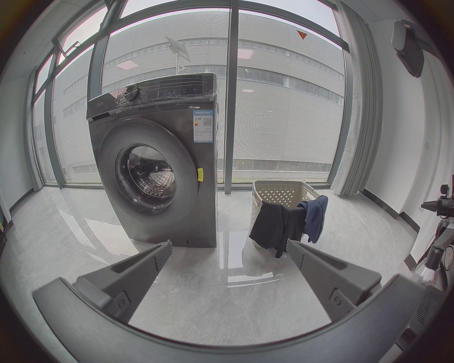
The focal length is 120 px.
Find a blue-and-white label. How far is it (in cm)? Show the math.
Position in the image: (204, 125)
Edges: (193, 126), (213, 126)
Size in the image = 213 - 193 = 20 px
Physical size: about 6.6 cm
Depth = focal length * physical size / size in the image = 120 * 6.6 / 20 = 39.6 cm
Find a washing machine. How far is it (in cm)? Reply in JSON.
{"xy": [155, 161], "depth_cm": 47.6}
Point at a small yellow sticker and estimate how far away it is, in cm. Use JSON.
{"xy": [199, 174], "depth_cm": 46.1}
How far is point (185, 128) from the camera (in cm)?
38.5
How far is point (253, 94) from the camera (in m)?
0.995
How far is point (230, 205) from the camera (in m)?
1.096
